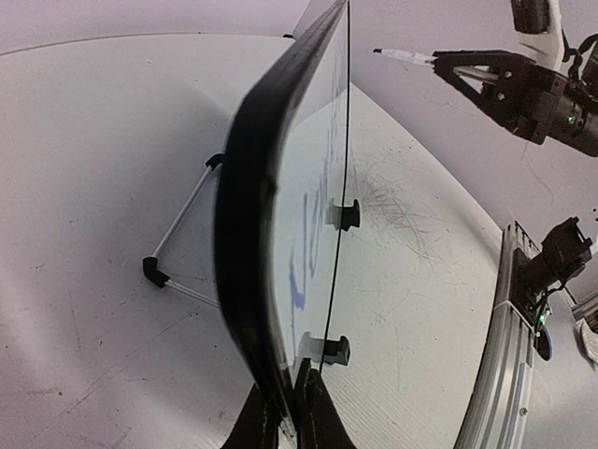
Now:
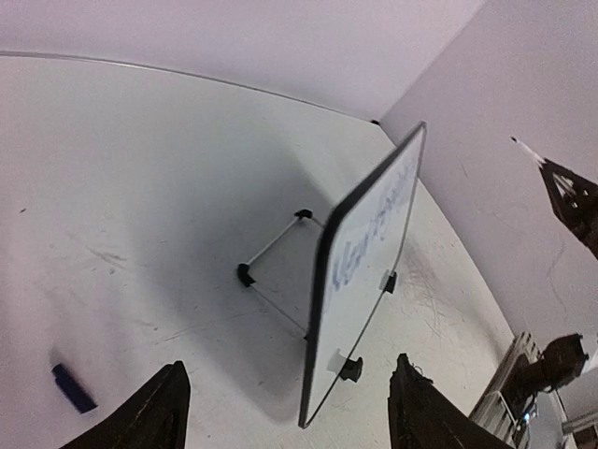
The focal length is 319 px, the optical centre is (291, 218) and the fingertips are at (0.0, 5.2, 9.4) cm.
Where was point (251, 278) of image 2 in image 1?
[163, 273]
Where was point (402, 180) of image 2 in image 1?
[336, 80]
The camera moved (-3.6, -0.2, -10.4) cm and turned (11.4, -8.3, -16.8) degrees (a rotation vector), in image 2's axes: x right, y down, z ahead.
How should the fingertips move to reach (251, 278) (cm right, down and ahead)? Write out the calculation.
In image 1: (163, 273)
Lens distortion: too large to triangulate
Depth ≈ 33.0 cm
Right of the camera = (x − centre x) × depth / focal length = (251 − 291) × 33.0 / 319 = -4.1 cm
Down from the camera = (y − centre y) × depth / focal length = (278 − 218) × 33.0 / 319 = 6.2 cm
Offset = (right, down, depth) − fingertips = (-4.1, 6.2, 33.0) − (0.0, 5.2, 9.4) = (-4.1, 1.0, 23.6) cm
Between the fingers? no
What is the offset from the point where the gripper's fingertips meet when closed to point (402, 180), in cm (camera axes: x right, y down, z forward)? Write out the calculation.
In image 1: (336, 80)
Lens distortion: too large to triangulate
Depth ≈ 27.3 cm
Right of the camera ≈ 10.0 cm
Down from the camera ≈ -3.5 cm
Offset = (right, down, depth) − fingertips = (10.0, -3.5, 27.3) − (0.0, 5.2, 9.4) = (10.0, -8.7, 17.9) cm
Between the fingers? no
